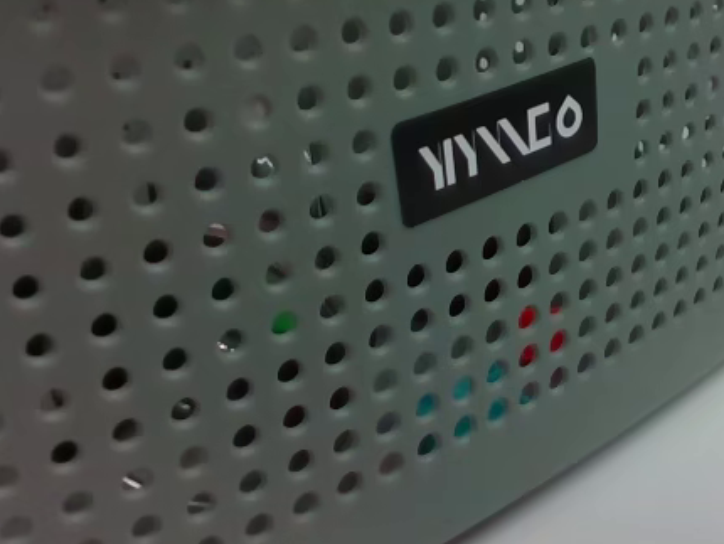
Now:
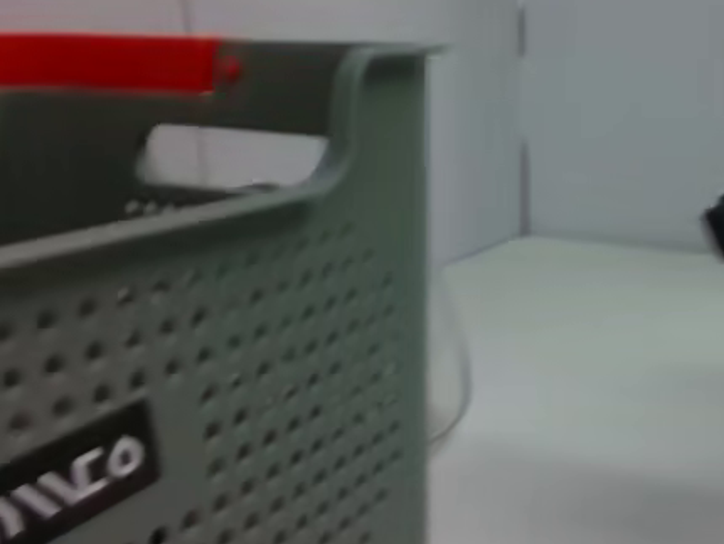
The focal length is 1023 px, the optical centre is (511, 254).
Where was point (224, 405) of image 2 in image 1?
[656, 83]
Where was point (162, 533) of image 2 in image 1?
[590, 207]
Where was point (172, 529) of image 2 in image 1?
[599, 205]
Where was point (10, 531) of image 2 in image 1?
[469, 172]
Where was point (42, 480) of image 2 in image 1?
[500, 125]
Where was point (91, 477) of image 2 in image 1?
[538, 133]
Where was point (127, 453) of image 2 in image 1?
[570, 115]
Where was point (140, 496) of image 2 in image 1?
[576, 163]
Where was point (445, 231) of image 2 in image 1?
out of view
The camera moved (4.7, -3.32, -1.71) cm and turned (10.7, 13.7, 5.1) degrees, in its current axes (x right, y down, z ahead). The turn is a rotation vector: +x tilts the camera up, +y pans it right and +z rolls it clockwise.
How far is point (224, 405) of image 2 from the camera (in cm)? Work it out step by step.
Same point in image 1: (656, 83)
Lens distortion: small
Corrected for the turn = (656, 83) rotated by (-10.7, -13.7, -5.1) degrees = (402, 275)
Parallax in x = 402 − 224 = 178 px
Pixels from centre = 402 − 511 = -109 px
Depth = (focal length × move right − pixels from centre × move ahead) ÷ parallax = (1023 × 4.7 − (-109) × (-1.71)) ÷ 178 = (4808.1 − 186.39) ÷ 178 = 4621.71 ÷ 178 = 26.0 cm
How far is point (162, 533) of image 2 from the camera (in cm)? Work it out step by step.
Same point in image 1: (590, 207)
Lens distortion: small
Corrected for the turn = (590, 207) rotated by (-10.7, -13.7, -5.1) degrees = (347, 404)
Parallax in x = 347 − 162 = 185 px
Pixels from centre = 347 − 511 = -164 px
Depth = (focal length × move right − pixels from centre × move ahead) ÷ parallax = (1023 × 4.7 − (-164) × (-1.71)) ÷ 185 = (4808.1 − 280.44) ÷ 185 = 4527.66 ÷ 185 = 24.5 cm
